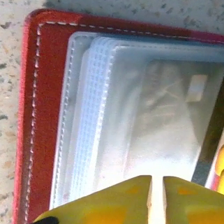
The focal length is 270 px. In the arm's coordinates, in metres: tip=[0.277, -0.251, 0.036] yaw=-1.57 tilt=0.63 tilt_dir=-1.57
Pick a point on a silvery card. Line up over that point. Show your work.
Silvery card: at (171, 115)
Where the gripper would land: (138, 169)
Error right in the image ≈ 0.015 m
Error up in the image ≈ 0.019 m
Image right, in the arm's axes = (cos(yaw), sin(yaw)) = (cos(-1.57), sin(-1.57)) = (0.001, -1.000)
Image up, in the arm's axes = (-sin(yaw), cos(yaw)) = (1.000, 0.001)
Move = error right * image right + error up * image up = 0.015 * (0.001, -1.000) + 0.019 * (1.000, 0.001) = (0.019, -0.015) m
New position = tip + move = (0.277, -0.251) + (0.019, -0.015) = (0.296, -0.266) m
Distance to move = sqrt(0.019^2 + (-0.015)^2) = 0.024 m
Lined up already (within 0.02 m)? 0.024 >= 0.02, so no
